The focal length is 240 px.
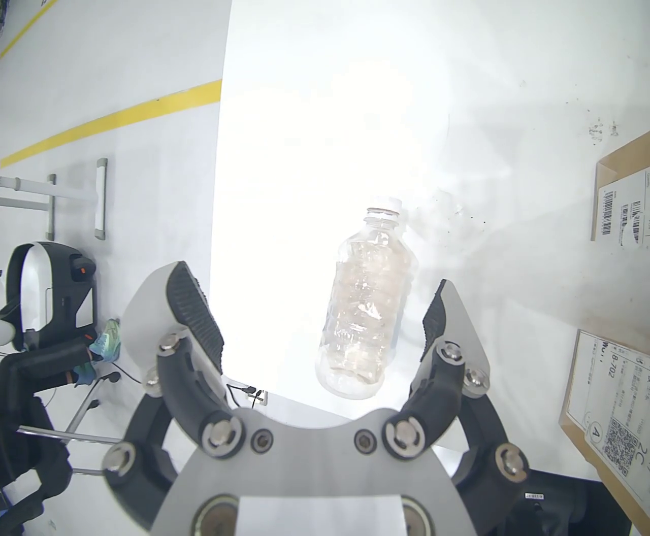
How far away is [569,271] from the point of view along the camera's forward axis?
7.76 inches

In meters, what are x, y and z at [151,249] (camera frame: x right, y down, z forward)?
(-0.857, -0.109, 1.237)

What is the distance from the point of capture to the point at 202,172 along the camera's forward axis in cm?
110.8

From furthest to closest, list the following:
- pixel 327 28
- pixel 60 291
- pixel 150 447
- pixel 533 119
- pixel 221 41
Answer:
pixel 60 291 > pixel 221 41 > pixel 327 28 > pixel 533 119 > pixel 150 447

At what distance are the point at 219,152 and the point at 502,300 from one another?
0.372 m

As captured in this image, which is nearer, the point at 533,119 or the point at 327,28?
the point at 533,119

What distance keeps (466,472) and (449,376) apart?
0.025m

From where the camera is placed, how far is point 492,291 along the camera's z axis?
22.0 cm

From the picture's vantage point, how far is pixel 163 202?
1.198 meters

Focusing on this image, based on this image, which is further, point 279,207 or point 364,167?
point 279,207

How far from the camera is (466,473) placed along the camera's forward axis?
61 mm

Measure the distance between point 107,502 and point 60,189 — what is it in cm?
215.8

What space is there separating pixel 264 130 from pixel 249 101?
49 millimetres

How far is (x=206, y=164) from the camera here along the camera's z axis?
3.607ft

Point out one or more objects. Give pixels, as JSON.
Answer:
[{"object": "clear plastic bottle", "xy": [364, 305]}]

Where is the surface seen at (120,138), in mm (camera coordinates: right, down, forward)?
(-1118, -755, 1313)

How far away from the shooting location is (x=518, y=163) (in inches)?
8.17

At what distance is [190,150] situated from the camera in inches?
44.55
